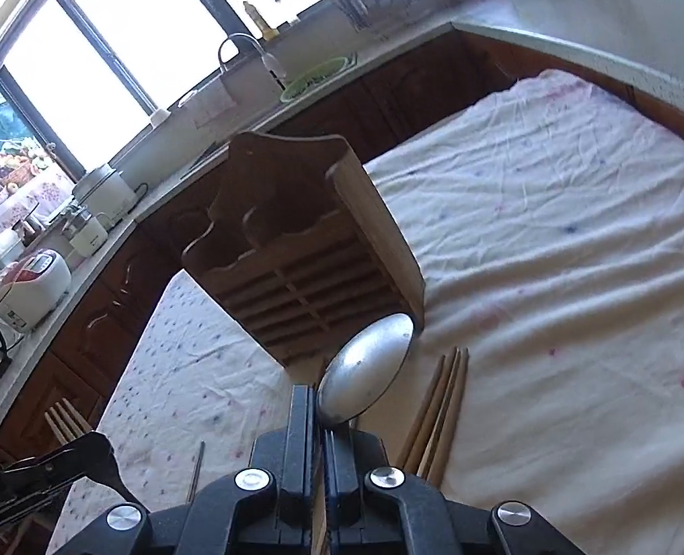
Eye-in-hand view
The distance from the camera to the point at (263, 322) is 0.34 metres.
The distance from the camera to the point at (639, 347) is 0.20 metres.
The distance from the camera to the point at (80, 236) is 1.54 metres.
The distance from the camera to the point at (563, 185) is 0.34 metres.
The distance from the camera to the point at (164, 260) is 1.66 metres.
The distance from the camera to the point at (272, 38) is 1.63 metres.
